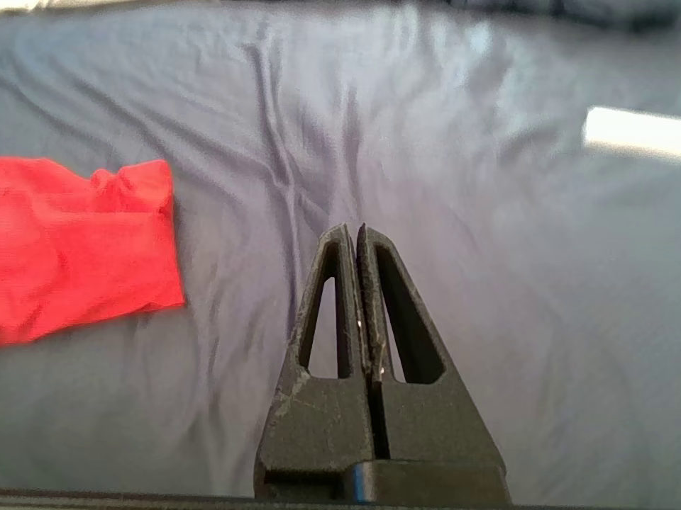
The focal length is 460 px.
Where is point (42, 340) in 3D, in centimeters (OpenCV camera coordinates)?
(-22.9, 6.6, 33.7)

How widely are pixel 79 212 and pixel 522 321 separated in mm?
365

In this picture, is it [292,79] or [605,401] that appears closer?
[605,401]

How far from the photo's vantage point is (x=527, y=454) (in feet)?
1.020

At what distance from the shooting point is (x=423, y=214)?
0.444 m

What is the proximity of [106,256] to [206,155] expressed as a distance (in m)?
0.209

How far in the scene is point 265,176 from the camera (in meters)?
0.482

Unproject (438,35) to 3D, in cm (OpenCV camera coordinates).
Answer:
(18.0, -41.1, 86.5)

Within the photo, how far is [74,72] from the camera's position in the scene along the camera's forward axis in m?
0.662

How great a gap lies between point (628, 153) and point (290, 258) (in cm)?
42.1

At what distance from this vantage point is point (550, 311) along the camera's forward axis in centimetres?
37.2

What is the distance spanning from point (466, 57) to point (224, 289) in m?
0.630

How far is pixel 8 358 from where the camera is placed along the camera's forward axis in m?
0.332

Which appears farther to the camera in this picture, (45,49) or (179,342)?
(45,49)

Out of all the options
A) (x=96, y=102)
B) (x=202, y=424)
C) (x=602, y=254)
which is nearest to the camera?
(x=202, y=424)

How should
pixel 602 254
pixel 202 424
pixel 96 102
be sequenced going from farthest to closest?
pixel 96 102, pixel 602 254, pixel 202 424

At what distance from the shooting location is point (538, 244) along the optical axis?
42.3 centimetres

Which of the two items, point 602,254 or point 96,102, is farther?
point 96,102

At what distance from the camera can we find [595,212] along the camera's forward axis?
459mm

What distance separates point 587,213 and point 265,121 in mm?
379

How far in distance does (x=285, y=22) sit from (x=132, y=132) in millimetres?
456

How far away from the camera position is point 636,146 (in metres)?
0.557

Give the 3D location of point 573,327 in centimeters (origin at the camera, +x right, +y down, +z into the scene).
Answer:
(17.9, 5.6, 36.4)
